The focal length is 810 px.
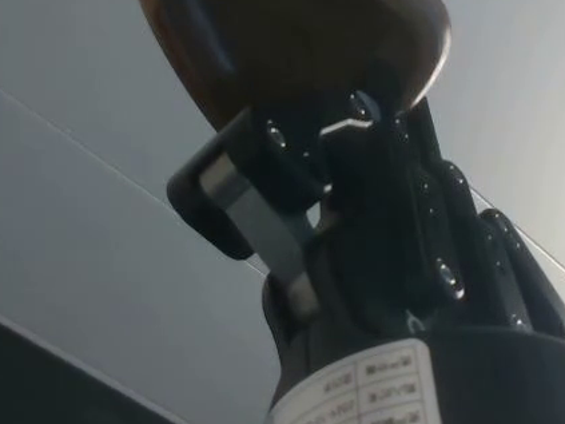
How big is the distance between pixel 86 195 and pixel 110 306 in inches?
9.81

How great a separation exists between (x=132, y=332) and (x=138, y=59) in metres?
0.57

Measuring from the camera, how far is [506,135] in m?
1.40

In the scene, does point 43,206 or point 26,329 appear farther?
point 26,329

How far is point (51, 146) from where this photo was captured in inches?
53.75

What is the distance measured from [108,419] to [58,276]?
322mm

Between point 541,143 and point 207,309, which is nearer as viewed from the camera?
point 541,143

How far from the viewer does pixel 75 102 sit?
1324 millimetres

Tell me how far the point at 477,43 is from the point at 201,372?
84.5 centimetres

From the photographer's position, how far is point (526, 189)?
57.68 inches

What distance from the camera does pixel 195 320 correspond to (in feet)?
5.20

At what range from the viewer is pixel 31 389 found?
5.044 ft

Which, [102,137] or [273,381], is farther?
[273,381]

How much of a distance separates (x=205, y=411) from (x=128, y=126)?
680mm

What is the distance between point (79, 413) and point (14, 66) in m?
0.69

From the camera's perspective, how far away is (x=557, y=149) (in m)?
1.42

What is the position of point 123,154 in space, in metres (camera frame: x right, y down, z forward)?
(-0.270, -0.097, 1.378)

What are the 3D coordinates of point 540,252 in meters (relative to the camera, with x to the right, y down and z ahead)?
(0.488, 0.076, 1.543)

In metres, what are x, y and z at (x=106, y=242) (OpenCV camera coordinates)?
(-0.320, 0.056, 1.474)

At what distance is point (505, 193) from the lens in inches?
57.82

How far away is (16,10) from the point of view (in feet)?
4.07

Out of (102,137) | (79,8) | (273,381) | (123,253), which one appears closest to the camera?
(79,8)

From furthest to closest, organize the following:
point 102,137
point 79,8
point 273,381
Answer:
point 273,381 > point 102,137 > point 79,8
